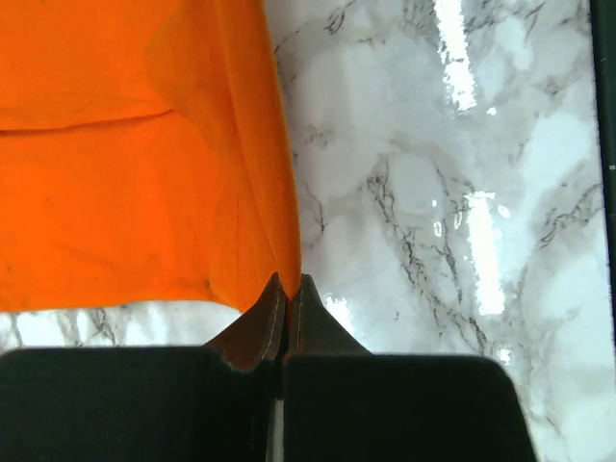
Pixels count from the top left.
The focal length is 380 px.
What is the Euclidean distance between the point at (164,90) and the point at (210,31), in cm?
4.2 centimeters
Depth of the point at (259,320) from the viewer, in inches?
3.8 inches
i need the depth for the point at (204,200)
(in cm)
21.8 centimeters
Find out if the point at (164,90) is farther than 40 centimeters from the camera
no
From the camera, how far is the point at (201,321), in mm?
239 millimeters
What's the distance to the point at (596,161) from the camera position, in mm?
191 millimeters
